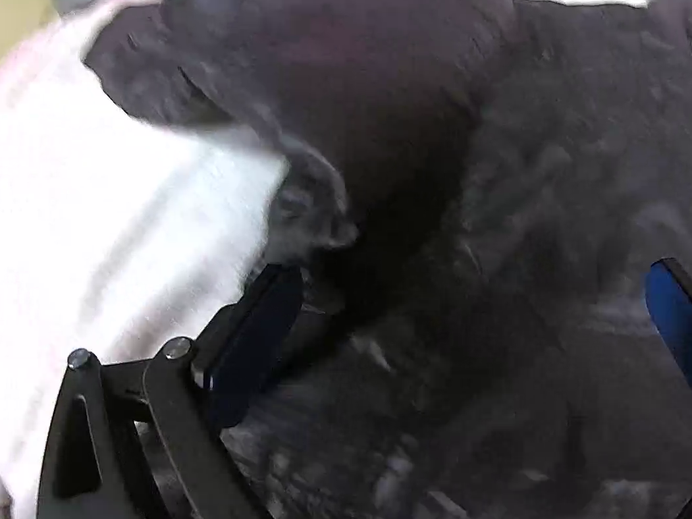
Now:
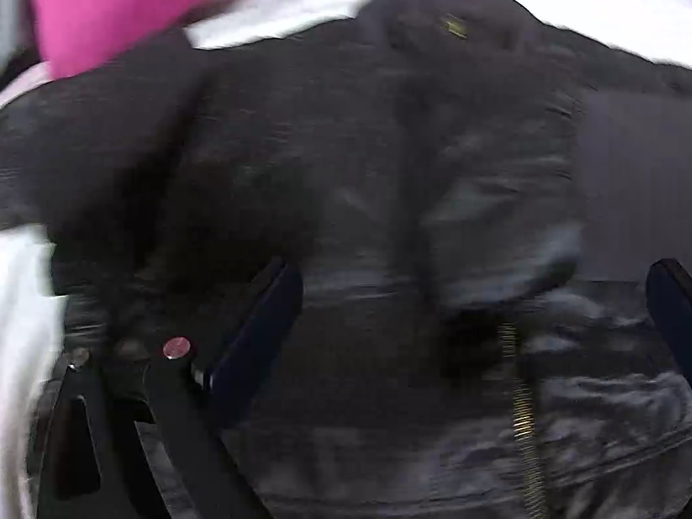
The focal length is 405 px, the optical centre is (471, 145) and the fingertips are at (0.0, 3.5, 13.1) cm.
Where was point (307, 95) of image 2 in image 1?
[620, 82]
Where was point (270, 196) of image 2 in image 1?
[576, 193]
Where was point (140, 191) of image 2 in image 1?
[430, 144]
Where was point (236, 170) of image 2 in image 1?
[545, 149]
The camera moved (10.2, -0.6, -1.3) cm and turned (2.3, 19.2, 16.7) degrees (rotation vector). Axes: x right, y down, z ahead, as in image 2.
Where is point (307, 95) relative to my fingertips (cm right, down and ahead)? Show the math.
Same point in image 1: (620, 82)
Lens distortion: too large to triangulate
Depth by eye ≈ 24.2 cm
Right of the camera ≈ -10.5 cm
Down from the camera ≈ -3.2 cm
Offset = (right, down, depth) - fingertips = (-10.5, -3.2, 24.2) - (0.0, 3.5, 13.1) = (-10.5, -6.7, 11.1) cm
Is that point where the fingertips would close? no
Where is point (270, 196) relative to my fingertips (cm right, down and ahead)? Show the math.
Same point in image 1: (576, 193)
Lens distortion: too large to triangulate
Depth by eye ≈ 18.9 cm
Right of the camera ≈ -10.3 cm
Down from the camera ≈ 2.6 cm
Offset = (right, down, depth) - fingertips = (-10.3, 2.6, 18.9) - (0.0, 3.5, 13.1) = (-10.3, -0.9, 5.8) cm
Is that point where the fingertips would close? no
